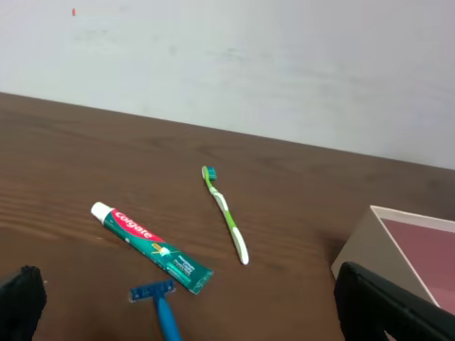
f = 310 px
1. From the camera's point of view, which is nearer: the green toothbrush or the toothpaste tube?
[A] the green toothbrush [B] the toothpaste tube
B
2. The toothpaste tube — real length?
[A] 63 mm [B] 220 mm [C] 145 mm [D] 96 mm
C
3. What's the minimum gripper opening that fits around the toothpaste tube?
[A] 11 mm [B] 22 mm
B
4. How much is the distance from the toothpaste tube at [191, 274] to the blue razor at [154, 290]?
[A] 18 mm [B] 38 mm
B
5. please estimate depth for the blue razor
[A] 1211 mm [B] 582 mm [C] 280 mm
C
